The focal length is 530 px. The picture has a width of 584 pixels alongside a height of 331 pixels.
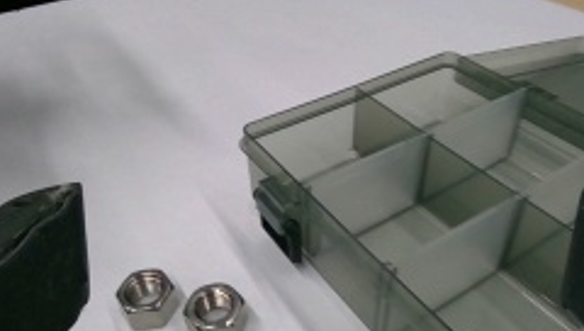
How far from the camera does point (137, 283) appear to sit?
209 mm

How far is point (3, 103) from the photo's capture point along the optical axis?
350mm

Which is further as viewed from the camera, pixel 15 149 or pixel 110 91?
pixel 110 91

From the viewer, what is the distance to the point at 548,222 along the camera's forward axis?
0.192m

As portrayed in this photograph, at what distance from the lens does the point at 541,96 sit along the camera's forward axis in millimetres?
250

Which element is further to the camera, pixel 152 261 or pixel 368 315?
pixel 152 261

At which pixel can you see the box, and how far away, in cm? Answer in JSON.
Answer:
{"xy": [439, 203], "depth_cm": 24.0}

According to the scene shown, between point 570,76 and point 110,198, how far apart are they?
0.925 feet

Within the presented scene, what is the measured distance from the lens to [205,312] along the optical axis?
0.673ft

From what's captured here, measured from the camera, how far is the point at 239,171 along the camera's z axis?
0.279 m

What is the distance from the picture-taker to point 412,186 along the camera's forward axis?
0.789 feet

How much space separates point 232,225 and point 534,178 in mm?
150

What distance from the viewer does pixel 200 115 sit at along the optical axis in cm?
32.4

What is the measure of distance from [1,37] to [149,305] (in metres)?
0.351

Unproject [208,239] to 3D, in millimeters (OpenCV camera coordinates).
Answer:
(-38, 34, 240)

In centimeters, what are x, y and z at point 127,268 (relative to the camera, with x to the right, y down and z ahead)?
(-7.2, 4.5, 22.8)

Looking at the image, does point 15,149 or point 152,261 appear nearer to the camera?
point 152,261

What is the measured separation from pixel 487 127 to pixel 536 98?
0.088 ft
